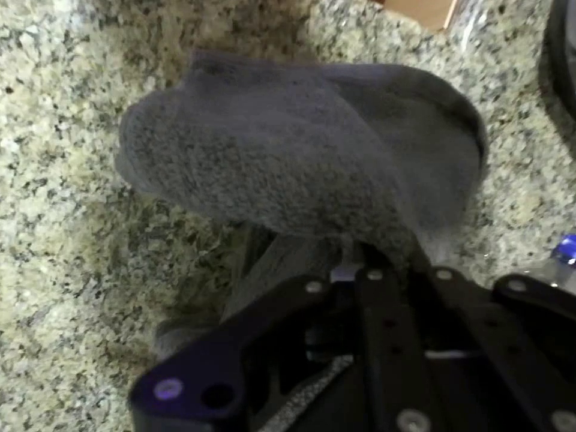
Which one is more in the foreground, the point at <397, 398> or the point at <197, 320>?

The point at <397, 398>.

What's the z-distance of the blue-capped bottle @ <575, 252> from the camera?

385 millimeters.

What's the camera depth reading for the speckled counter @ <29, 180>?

347 millimeters.

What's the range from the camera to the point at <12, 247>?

352 millimeters.

